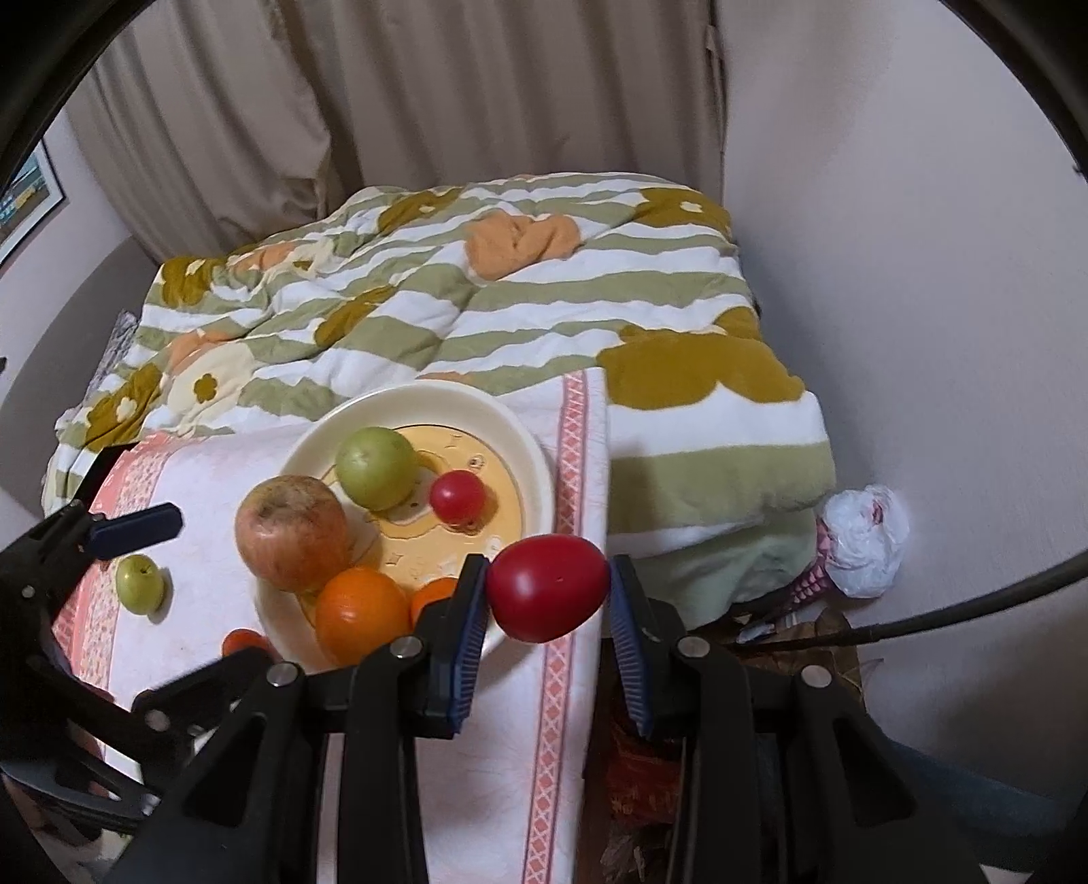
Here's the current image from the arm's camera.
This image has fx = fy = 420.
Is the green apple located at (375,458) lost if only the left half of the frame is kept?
No
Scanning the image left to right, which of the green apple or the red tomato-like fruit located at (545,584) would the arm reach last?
The red tomato-like fruit
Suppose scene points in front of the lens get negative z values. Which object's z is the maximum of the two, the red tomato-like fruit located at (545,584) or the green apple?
The red tomato-like fruit
